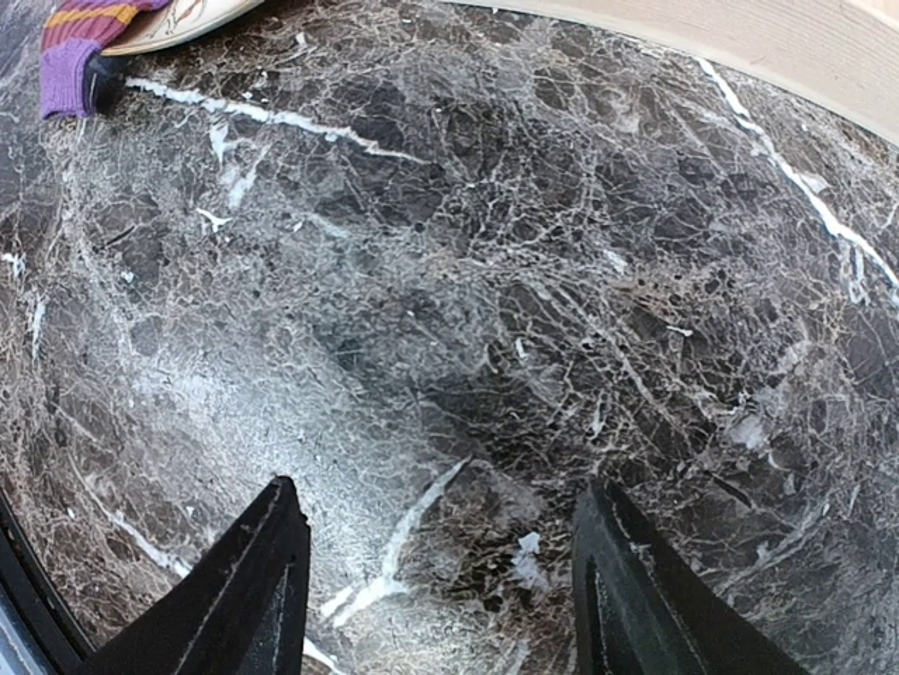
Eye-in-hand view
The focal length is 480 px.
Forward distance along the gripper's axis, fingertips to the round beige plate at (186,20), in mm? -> Around 178 mm forward.
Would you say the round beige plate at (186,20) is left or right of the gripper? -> Confirmed: left.
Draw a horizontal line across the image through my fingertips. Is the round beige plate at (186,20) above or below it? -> In the image, the round beige plate at (186,20) is above the fingertips.
